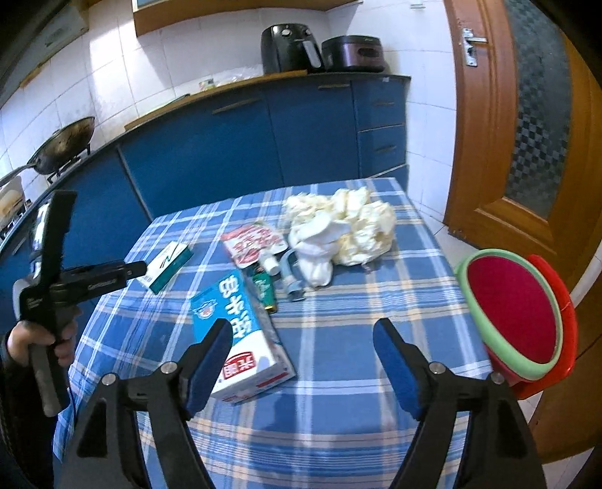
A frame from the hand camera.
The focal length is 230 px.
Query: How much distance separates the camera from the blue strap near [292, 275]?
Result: about 9.6 inches
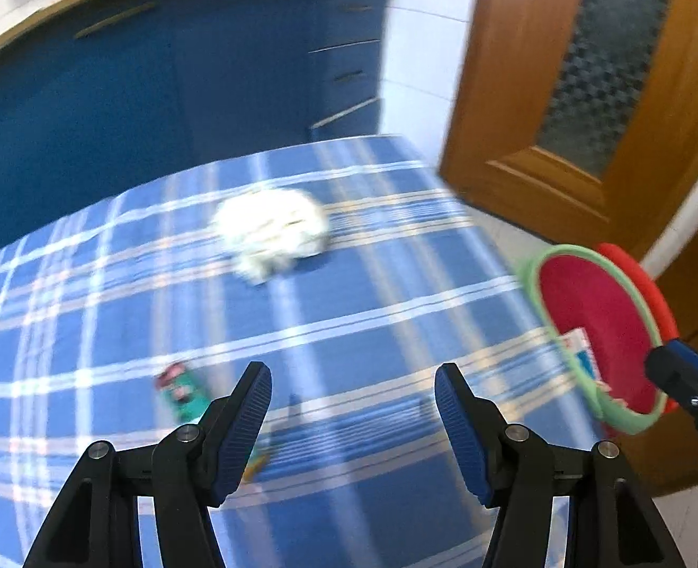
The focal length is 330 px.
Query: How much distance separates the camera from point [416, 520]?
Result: about 5.2 inches
